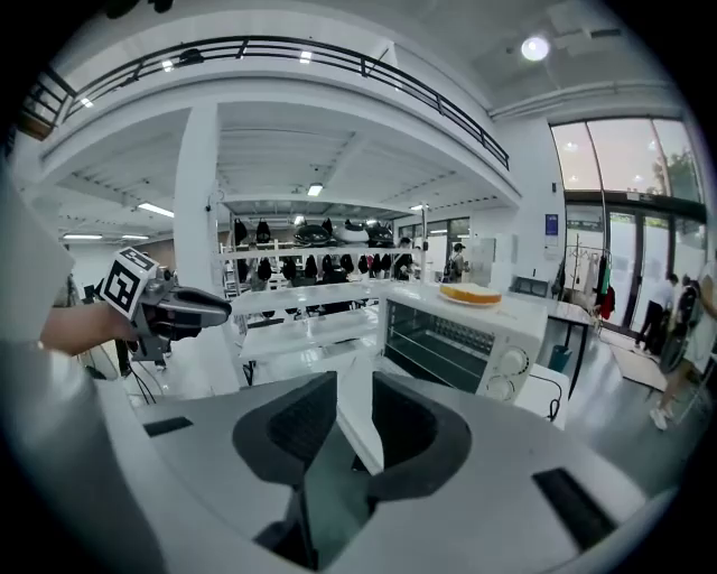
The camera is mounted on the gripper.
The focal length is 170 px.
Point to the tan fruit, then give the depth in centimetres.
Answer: can't see any tan fruit
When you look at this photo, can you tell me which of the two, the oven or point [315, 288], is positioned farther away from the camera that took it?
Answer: point [315, 288]
